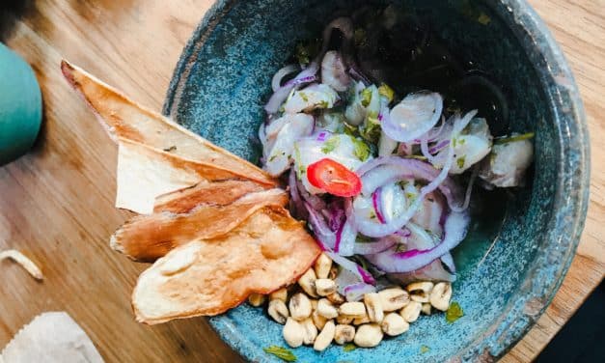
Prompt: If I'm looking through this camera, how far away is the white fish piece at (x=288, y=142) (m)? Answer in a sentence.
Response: Along the camera's viewing axis, the white fish piece at (x=288, y=142) is 0.447 m out.

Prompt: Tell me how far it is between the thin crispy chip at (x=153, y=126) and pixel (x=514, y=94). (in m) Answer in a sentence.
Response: Taking depth into account, the thin crispy chip at (x=153, y=126) and pixel (x=514, y=94) are 0.163 m apart.

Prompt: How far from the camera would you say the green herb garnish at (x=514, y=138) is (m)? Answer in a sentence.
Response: From the viewpoint of this photo, the green herb garnish at (x=514, y=138) is 0.420 m away.

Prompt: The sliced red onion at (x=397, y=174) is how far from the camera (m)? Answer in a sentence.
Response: The estimated depth of the sliced red onion at (x=397, y=174) from the camera is 0.438 m.

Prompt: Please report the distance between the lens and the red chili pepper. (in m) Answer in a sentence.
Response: Measured from the camera, the red chili pepper is 0.430 m away.

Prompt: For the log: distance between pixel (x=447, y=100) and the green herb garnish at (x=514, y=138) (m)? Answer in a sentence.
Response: The segment joining pixel (x=447, y=100) and the green herb garnish at (x=514, y=138) has a length of 0.042 m.

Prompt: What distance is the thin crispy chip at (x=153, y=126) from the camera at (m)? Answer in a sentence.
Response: The camera is separated from the thin crispy chip at (x=153, y=126) by 0.436 m.

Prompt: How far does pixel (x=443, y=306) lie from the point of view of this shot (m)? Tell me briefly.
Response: The camera sees pixel (x=443, y=306) at a depth of 0.437 m.

